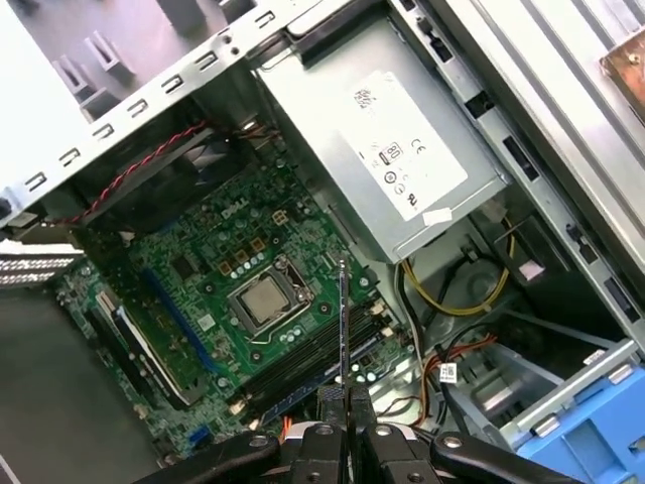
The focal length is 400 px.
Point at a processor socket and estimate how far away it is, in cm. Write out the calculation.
Pixel: (276, 294)
Edge pixels: (240, 321), (299, 276)
Size in the image = √((299 − 240)² + (321 − 276)²) = 74 px
Real size ≈ 6.7 cm
Distance = focal length × real size / size in the image = 400 × 6.7 / 74 = 36.2 cm
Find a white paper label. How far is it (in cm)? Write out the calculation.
Pixel: (386, 128)
Edge pixels: (355, 87), (438, 200)
Size in the image = √((438 − 355)² + (200 − 87)²) = 140 px
Real size ≈ 7.8 cm
Distance = focal length × real size / size in the image = 400 × 7.8 / 140 = 22.3 cm
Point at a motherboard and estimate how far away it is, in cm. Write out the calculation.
Pixel: (209, 313)
Edge pixels: (103, 360), (349, 250)
Size in the image = √((349 − 103)² + (360 − 250)²) = 269 px
Real size ≈ 24.5 cm
Distance = focal length × real size / size in the image = 400 × 24.5 / 269 = 36.4 cm
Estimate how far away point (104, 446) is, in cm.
31.0
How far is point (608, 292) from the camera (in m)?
0.209
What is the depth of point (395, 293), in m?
0.367
